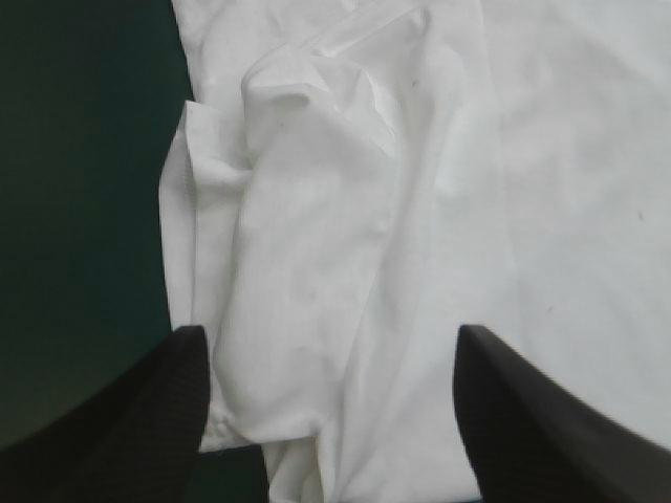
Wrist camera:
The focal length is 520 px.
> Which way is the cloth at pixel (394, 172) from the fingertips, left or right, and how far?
My estimate is 3.1 cm to the right.
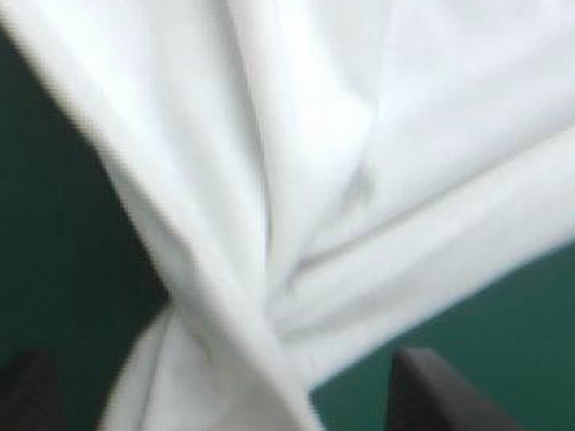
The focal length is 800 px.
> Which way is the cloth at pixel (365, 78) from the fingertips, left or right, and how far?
My estimate is 3.1 cm to the right.
